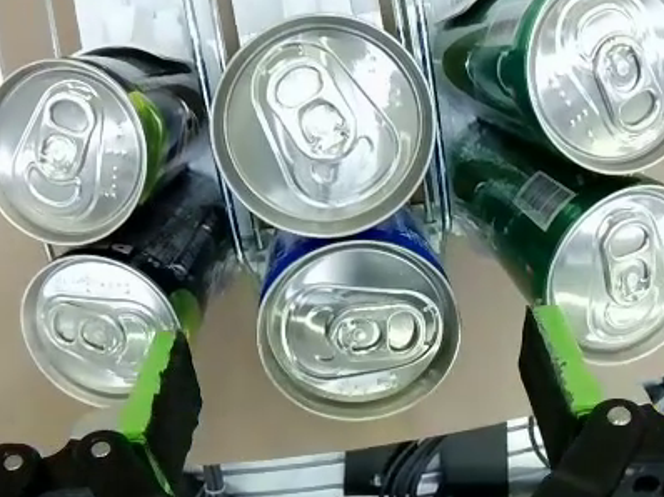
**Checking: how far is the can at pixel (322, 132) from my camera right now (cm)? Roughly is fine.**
13 cm

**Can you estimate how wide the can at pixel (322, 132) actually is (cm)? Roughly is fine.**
5 cm

